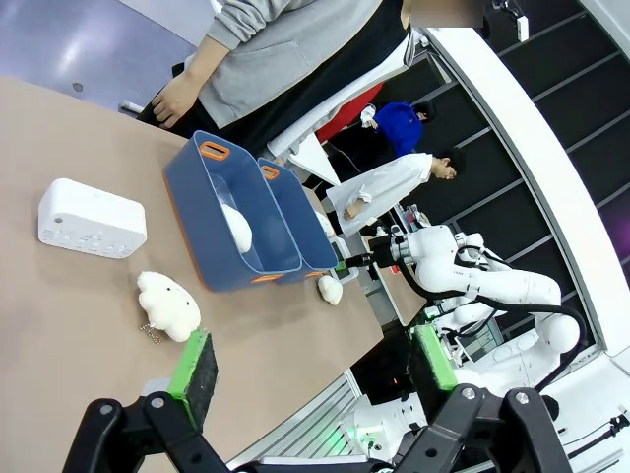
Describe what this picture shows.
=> A gripper with green-edged fingers is over a tan table holding plush toys, a white box-shaped device and storage bins, with a white robot arm and several people nearby.
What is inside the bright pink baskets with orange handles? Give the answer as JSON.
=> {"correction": "The baskets with orange handles are blue, not pink", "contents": "a white object can be seen in one of them"}
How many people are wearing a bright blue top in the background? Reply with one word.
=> One
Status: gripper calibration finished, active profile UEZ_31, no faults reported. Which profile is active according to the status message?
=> The active profile is UEZ_31.
depth of the spot at <91, 219>
=> 0.332 m.
In this picture, how far from the camera is point <290, 300>?
=> 0.770 m.
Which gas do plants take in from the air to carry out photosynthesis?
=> Plants take in carbon dioxide for photosynthesis.
how far away is the spot at <91, 219> from point <230, 353>
=> 0.298 m.
